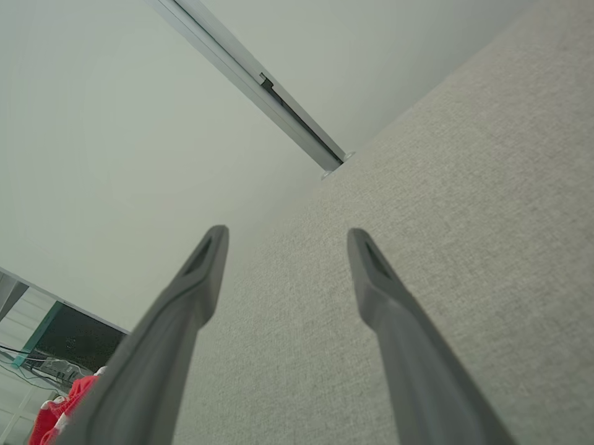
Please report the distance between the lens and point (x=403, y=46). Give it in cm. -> 58.2 cm
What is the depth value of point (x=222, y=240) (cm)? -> 9.8 cm
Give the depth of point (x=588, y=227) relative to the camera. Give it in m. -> 0.150 m
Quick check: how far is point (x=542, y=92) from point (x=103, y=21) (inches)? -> 28.4 in
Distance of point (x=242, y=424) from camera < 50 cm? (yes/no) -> yes
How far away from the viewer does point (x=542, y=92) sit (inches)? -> 8.9 in
